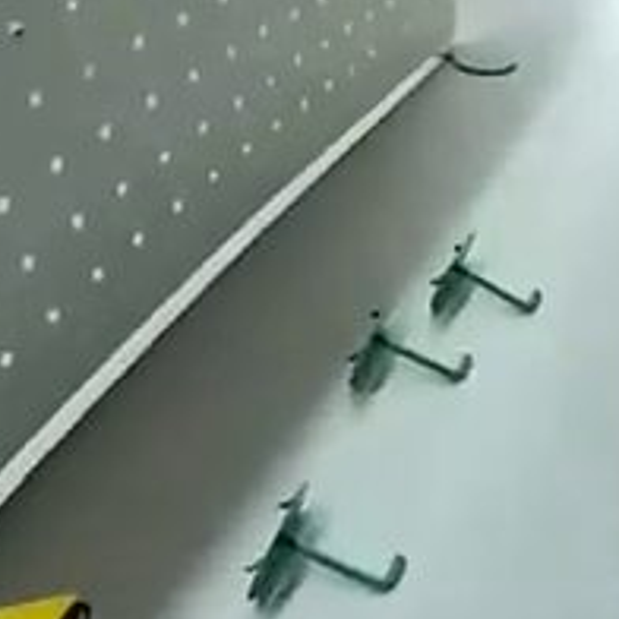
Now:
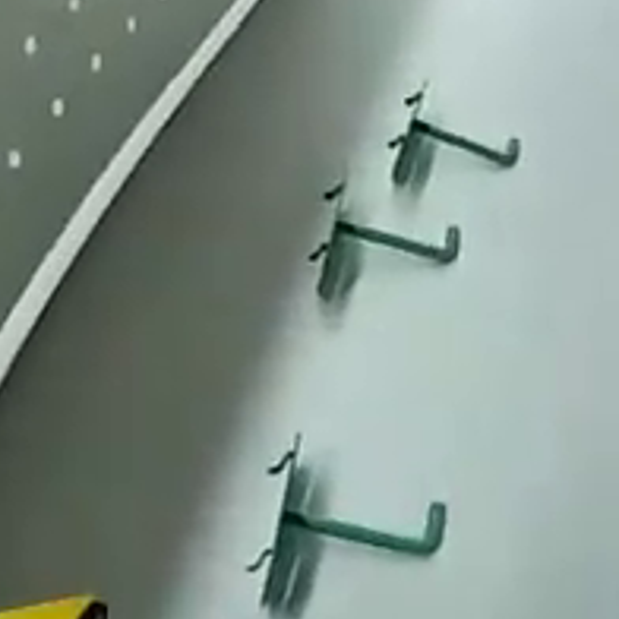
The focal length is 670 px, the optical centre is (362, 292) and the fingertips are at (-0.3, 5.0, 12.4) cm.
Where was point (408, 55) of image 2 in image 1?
[468, 208]
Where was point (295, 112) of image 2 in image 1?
[354, 251]
